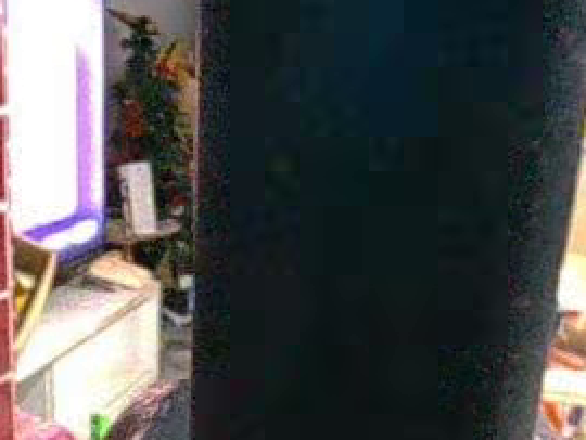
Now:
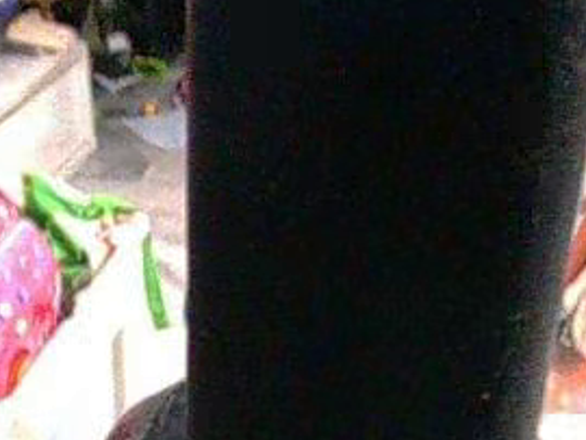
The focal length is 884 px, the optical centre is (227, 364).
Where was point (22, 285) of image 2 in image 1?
out of view
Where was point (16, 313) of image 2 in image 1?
out of view
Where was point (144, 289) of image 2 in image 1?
out of view
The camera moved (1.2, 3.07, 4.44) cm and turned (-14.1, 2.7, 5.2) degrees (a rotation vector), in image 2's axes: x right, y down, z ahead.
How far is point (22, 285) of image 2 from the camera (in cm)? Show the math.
Same point in image 1: out of view, so can't triangulate
Depth ≈ 79.8 cm
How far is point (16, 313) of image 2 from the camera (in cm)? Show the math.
Same point in image 1: out of view, so can't triangulate
Depth ≈ 78.4 cm
